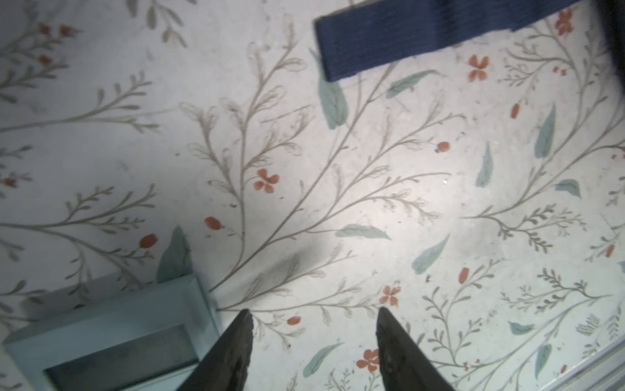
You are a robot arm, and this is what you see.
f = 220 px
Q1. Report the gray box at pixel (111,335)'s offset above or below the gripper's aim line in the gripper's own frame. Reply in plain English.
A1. Moving 0.8 centimeters down aligns it.

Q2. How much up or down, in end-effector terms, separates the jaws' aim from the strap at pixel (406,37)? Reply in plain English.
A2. Move 10.4 centimeters up.

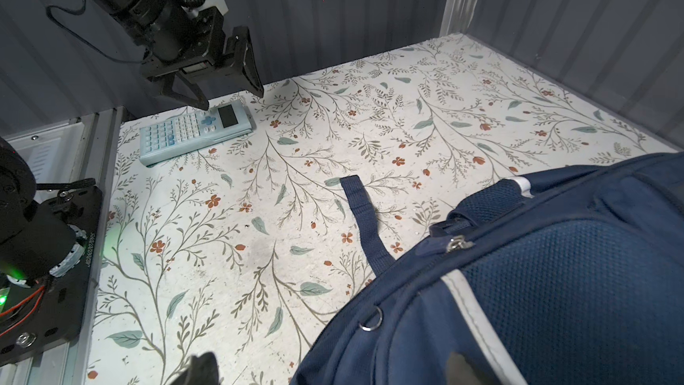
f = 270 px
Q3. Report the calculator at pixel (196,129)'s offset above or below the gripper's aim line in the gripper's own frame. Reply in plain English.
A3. Moving 1.3 centimeters up aligns it.

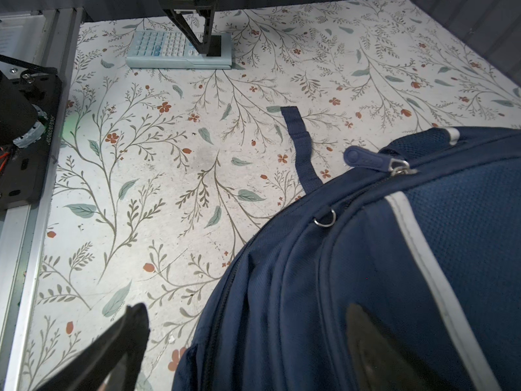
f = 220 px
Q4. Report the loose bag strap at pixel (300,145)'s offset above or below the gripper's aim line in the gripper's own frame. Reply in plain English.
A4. Moving 1.2 centimeters up aligns it.

